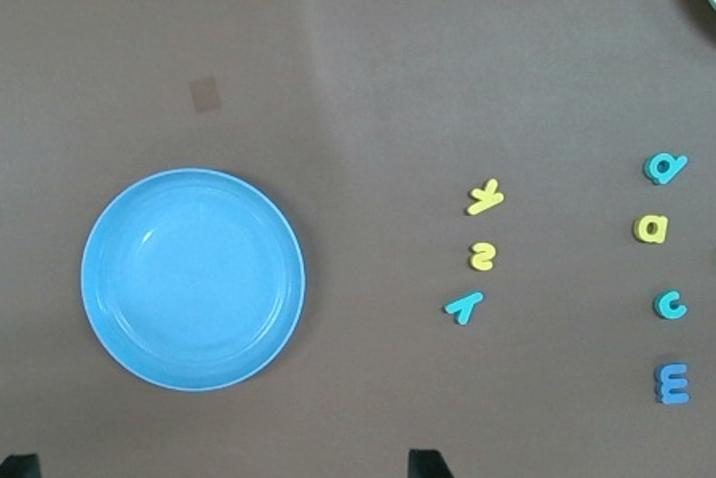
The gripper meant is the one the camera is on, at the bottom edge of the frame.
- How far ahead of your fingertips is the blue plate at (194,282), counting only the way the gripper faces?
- Approximately 40.2 centimeters.
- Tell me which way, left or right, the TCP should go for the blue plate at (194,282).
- Left.
